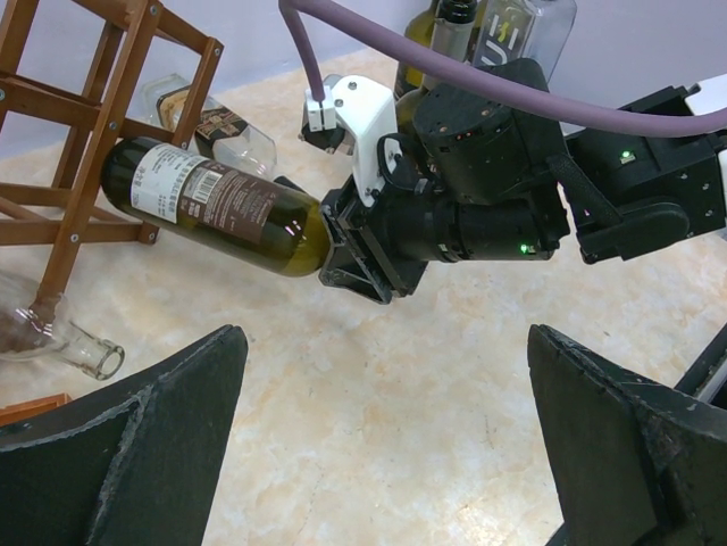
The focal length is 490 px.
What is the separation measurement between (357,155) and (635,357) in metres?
0.408

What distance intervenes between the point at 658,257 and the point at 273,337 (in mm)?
500

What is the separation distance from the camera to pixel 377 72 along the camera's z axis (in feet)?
2.709

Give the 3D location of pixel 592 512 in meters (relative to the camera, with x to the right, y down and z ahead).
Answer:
(0.049, 0.051, 0.101)

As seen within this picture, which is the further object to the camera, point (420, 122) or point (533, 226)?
point (533, 226)

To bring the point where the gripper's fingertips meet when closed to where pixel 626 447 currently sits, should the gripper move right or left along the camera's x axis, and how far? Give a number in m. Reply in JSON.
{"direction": "right", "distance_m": 0.041}

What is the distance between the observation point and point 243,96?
0.745 metres

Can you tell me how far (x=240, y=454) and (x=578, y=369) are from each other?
1.237 ft

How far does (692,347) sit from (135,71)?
0.635 m

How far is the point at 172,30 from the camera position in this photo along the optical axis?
1.550ft

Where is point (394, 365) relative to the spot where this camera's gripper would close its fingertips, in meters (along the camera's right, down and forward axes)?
(0.025, 0.073, 0.342)

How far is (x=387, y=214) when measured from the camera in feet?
1.100

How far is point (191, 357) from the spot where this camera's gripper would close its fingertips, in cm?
5.8

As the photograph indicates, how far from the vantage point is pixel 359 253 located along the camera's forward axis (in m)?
0.349

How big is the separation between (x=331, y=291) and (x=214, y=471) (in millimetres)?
416

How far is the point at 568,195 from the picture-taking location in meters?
0.255

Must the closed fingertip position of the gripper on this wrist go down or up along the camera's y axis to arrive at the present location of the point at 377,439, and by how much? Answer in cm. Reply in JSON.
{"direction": "down", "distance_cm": 13.1}

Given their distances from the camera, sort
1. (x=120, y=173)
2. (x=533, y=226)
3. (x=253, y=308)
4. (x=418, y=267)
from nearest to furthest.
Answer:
(x=533, y=226) → (x=418, y=267) → (x=120, y=173) → (x=253, y=308)

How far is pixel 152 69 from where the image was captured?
0.681 meters

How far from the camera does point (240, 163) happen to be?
577 millimetres

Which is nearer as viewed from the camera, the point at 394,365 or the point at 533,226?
the point at 533,226

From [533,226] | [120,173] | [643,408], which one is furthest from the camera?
[120,173]

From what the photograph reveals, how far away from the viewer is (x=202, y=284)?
20.80 inches

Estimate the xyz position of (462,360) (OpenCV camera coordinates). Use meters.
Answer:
(0.103, 0.090, 0.502)

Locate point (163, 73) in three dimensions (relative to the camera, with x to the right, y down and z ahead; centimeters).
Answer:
(-27.9, -27.8, 69.3)

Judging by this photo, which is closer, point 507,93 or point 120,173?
point 507,93

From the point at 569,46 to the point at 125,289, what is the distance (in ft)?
2.479
